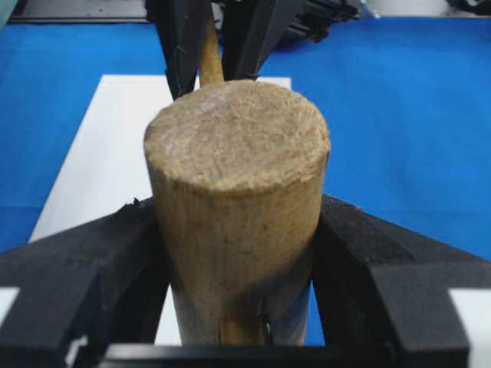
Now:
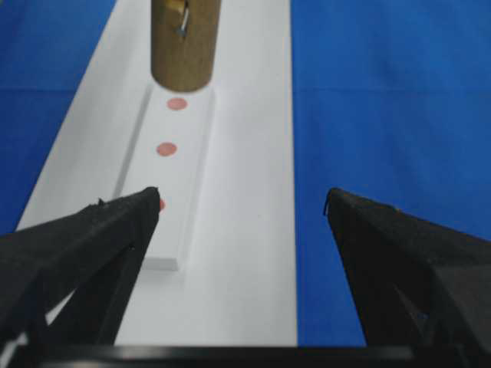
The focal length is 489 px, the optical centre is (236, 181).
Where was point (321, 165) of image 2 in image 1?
hidden
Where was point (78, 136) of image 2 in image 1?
hidden
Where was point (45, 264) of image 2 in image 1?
on the gripper
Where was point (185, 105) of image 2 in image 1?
hidden
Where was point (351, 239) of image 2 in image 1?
on the gripper
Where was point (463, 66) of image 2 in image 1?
out of view
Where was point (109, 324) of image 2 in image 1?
on the gripper
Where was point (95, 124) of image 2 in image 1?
hidden
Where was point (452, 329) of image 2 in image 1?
on the gripper
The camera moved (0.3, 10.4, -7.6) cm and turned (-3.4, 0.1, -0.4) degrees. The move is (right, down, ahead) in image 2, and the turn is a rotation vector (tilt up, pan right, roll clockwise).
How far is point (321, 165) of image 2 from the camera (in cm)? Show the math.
Same point in image 1: hidden, so can't triangulate
Depth by eye ≈ 42.9 cm
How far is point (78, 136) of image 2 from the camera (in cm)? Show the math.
Same point in image 1: hidden, so can't triangulate
Depth by eye ≈ 45.4 cm
